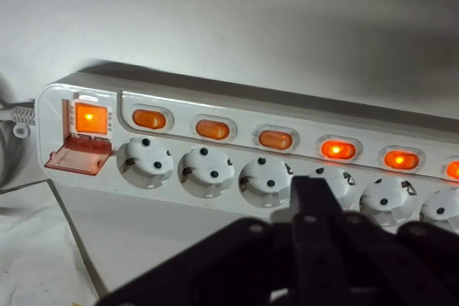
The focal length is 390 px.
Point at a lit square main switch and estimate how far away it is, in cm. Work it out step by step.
Location: (92, 119)
Endpoints: (74, 116), (108, 120)
Size in the image = sqrt((108 - 74)^2 + (120 - 116)^2) = 34 px
Physical size ≈ 2.3 cm
Distance from the camera = focal length * physical size / size in the image = 390 * 2.3 / 34 = 26.4 cm
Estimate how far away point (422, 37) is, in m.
0.260
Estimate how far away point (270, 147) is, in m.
0.260
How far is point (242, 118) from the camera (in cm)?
25.5
